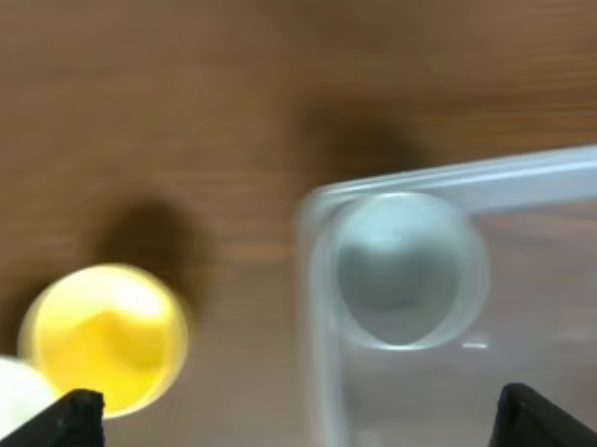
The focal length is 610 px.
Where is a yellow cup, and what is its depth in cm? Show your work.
Pixel: (104, 339)
Opposite edges: (52, 284), (168, 388)
Span in pixels = sqrt((168 - 52)**2 + (388 - 284)**2) = 156 px
True span ~ 9.3 cm
Depth = focal length * true span / span in pixels = 610 * 9.3 / 156 = 36.4 cm
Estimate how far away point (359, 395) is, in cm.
37.8
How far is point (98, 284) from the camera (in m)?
0.369
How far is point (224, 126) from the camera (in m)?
0.408
